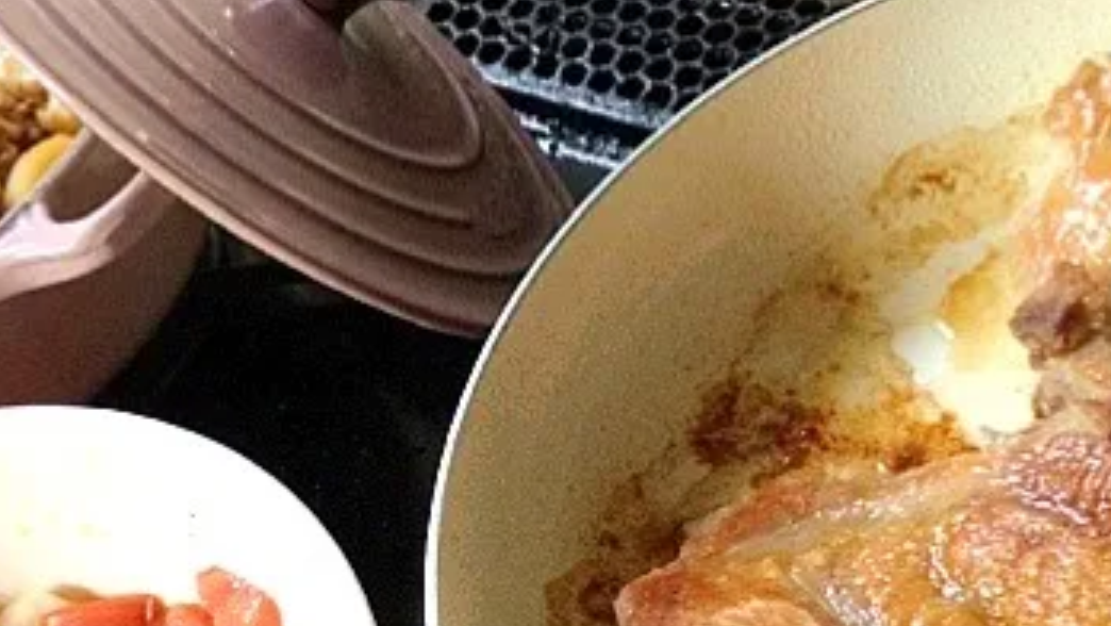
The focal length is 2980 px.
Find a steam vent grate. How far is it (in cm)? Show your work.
Location: (611, 23)
Endpoints: (429, 11), (844, 4)
Size in pixels = sqrt((844 - 429)^2 + (11 - 4)^2) = 415 px
Physical size: about 13.4 cm
Distance = focal length * physical size / size in pixels = 2980 * 13.4 / 415 = 96.2 cm
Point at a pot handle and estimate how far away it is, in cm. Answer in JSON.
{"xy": [62, 244], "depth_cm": 79.4}
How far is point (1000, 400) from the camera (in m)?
0.82
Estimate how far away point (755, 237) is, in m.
0.84
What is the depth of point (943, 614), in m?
0.70
